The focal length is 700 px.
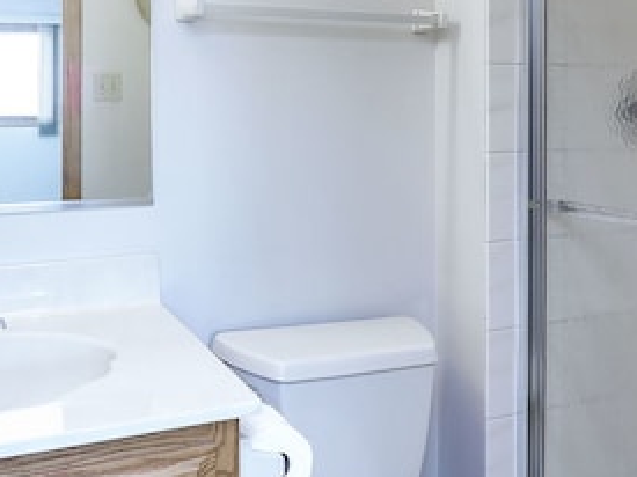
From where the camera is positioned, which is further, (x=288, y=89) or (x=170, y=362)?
(x=288, y=89)

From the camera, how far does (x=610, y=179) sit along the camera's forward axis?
1660 millimetres

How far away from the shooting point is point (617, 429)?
5.73 feet

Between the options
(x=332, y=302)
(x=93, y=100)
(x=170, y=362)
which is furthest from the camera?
(x=332, y=302)

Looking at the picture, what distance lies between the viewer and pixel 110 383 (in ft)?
3.43

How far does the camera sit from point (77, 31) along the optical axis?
135 cm

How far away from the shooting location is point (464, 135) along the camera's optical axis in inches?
67.6

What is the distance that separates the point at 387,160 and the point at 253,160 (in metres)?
0.35

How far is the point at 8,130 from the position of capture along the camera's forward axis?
4.30 feet

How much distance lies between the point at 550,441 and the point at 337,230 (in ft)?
2.31

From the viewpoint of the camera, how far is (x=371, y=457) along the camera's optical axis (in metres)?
1.52

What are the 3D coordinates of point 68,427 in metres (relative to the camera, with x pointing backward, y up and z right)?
(-0.89, -0.24, -0.32)

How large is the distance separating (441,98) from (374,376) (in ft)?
2.27

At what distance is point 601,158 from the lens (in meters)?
1.67

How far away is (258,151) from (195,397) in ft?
2.24

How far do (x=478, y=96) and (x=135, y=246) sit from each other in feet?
2.80

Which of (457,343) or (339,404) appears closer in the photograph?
(339,404)

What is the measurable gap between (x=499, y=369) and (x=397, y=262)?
0.33 m

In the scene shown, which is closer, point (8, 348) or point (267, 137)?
point (8, 348)

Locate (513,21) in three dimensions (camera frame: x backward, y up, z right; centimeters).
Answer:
(-167, 51, 45)

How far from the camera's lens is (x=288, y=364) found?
1411mm

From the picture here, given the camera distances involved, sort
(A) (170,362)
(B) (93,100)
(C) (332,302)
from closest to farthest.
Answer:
(A) (170,362) < (B) (93,100) < (C) (332,302)

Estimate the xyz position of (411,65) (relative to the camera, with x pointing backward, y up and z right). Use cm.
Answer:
(-172, 42, 22)
